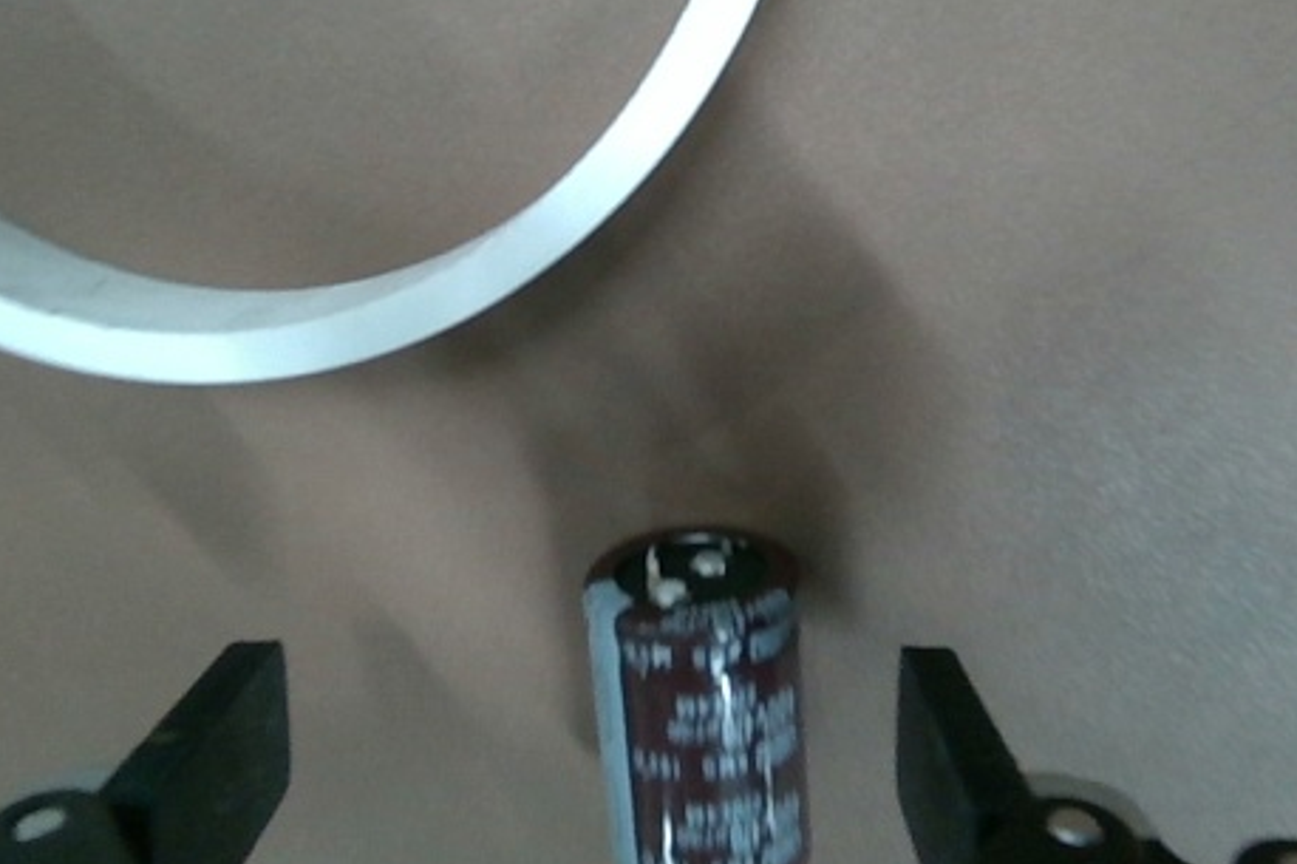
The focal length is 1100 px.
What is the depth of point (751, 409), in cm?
16.4
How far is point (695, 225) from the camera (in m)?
0.157
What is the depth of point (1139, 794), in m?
0.173
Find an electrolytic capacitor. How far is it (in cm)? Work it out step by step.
Position in the image: (700, 723)
Opposite edges: (597, 737), (803, 715)
Size in pixels = sqrt((803 - 597)^2 + (737 - 715)^2) = 207 px
Actual size: about 2.9 cm
Distance from the camera = focal length * actual size / size in pixels = 1100 * 2.9 / 207 = 15.4 cm
